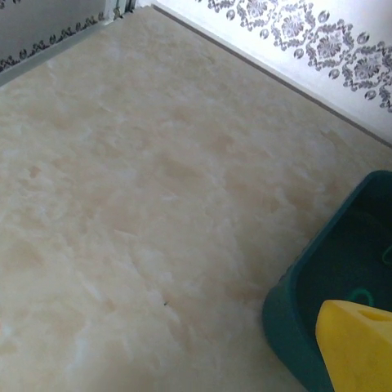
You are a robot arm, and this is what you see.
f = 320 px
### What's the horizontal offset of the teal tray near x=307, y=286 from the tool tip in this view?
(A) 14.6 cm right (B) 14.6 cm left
(A)

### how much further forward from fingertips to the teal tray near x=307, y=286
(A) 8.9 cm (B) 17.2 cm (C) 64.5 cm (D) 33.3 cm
(B)

